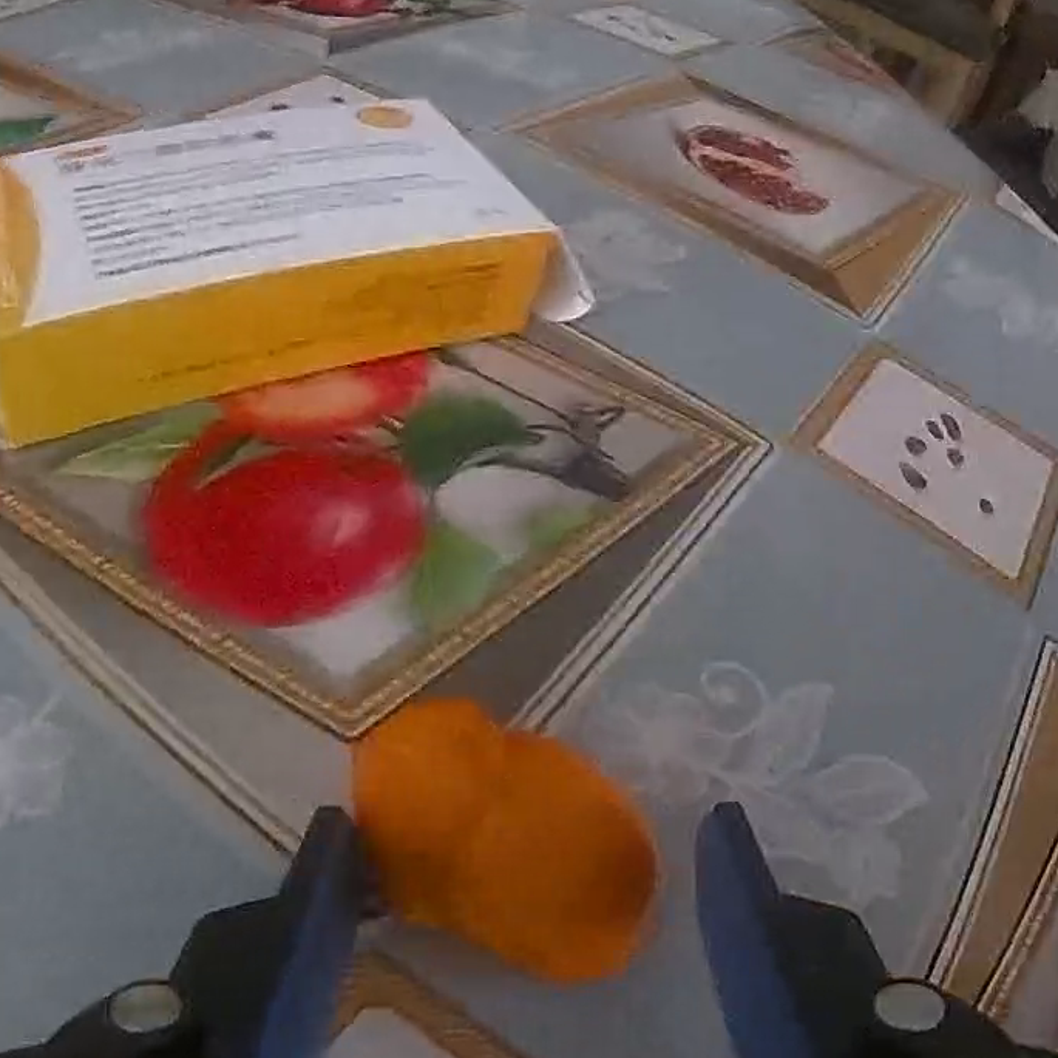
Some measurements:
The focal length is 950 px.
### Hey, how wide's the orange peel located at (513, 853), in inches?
1.2in

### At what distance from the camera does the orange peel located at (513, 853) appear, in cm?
11.4cm

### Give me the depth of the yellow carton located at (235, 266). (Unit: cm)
15.9cm

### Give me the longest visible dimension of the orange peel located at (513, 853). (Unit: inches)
1.7in

